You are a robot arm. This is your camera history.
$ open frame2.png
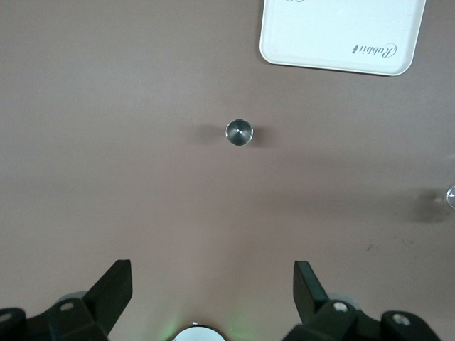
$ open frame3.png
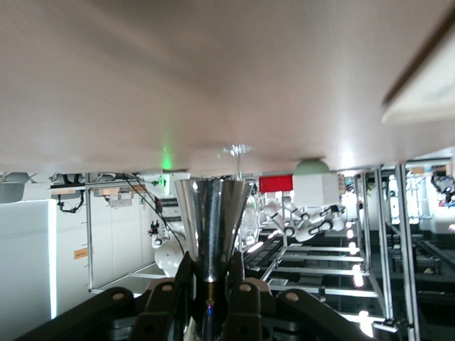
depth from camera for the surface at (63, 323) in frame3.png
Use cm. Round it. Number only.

9

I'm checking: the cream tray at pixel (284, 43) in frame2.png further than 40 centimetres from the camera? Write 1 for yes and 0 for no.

1

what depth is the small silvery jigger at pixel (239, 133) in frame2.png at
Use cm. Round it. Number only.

57

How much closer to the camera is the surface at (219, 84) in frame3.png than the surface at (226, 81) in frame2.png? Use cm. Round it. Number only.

36

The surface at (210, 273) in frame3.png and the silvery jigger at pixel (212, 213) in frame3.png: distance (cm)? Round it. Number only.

3

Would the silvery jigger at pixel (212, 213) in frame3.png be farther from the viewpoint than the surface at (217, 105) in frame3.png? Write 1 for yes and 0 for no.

0

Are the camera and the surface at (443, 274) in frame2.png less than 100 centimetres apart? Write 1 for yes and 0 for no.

1

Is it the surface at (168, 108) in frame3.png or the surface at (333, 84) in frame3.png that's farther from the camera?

surface at (168, 108) in frame3.png

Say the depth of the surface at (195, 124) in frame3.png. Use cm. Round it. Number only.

34

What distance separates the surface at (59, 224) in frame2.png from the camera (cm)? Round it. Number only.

65

